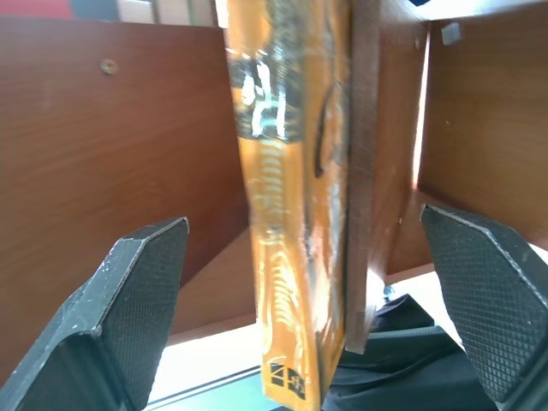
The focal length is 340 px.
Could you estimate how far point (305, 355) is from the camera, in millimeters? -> Estimated at 109 millimeters.
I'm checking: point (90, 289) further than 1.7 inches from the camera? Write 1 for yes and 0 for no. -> 1
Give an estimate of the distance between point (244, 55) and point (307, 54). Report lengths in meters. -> Around 0.016 meters, point to point.
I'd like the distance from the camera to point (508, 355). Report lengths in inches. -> Its depth is about 2.7 inches.
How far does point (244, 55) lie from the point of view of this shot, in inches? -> Somewhere near 3.3 inches.
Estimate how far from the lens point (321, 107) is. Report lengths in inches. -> It's roughly 3.7 inches from the lens.
